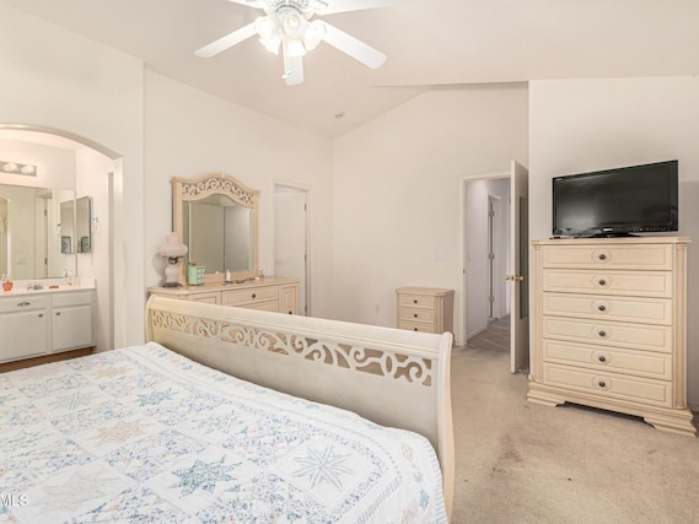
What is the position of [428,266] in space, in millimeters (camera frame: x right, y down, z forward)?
(1001, 63, 4984)

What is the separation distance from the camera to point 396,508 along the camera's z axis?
956 mm

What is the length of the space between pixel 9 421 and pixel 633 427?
331cm

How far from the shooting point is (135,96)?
3.08m

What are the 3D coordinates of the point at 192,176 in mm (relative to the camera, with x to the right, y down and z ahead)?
(-1544, -841, 3692)

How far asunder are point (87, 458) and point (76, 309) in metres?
3.88

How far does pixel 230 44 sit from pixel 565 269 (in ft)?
8.82

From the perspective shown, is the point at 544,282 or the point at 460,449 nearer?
the point at 460,449

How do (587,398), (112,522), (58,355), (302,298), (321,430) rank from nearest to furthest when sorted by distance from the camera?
(112,522), (321,430), (587,398), (58,355), (302,298)

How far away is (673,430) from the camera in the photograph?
2.51 meters

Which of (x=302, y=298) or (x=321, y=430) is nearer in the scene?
(x=321, y=430)

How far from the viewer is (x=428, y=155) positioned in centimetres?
496

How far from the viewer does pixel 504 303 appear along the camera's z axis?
6.96 m

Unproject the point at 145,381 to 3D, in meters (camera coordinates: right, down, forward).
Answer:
(-0.85, 0.50, 1.57)

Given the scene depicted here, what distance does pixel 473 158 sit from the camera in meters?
4.67

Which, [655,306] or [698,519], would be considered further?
[655,306]

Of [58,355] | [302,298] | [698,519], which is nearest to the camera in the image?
[698,519]

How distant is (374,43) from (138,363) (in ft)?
9.48

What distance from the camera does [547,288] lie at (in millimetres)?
2945

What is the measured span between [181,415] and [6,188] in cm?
438

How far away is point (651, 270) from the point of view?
2568 millimetres

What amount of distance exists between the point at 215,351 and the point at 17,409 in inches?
29.4

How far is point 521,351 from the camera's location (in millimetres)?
3770
